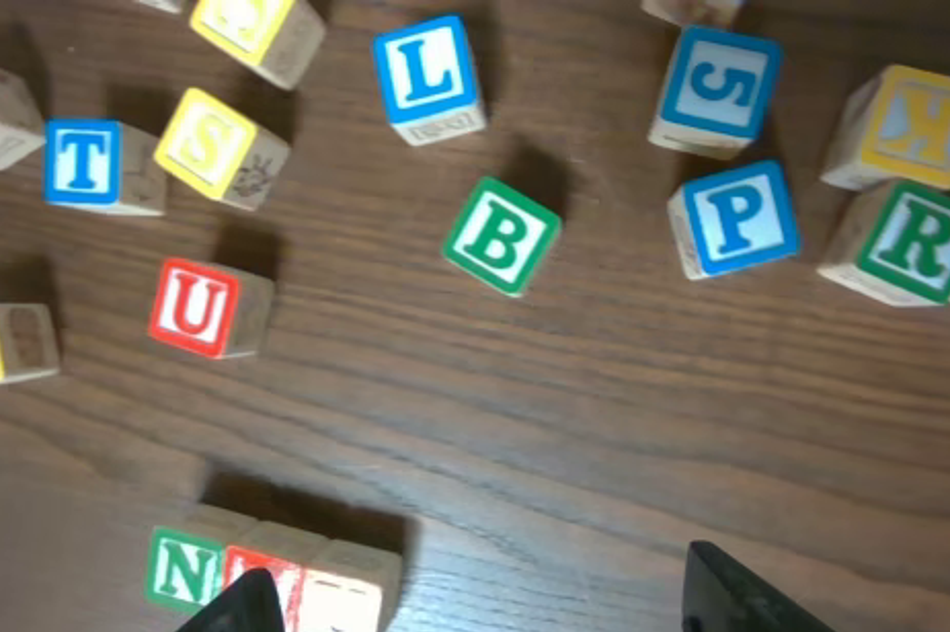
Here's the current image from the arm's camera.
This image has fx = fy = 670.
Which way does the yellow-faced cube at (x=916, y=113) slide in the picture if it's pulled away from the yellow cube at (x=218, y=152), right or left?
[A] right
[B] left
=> A
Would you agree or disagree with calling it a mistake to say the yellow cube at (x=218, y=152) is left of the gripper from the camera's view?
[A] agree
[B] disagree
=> B
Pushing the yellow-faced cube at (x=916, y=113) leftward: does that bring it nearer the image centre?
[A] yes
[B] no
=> A
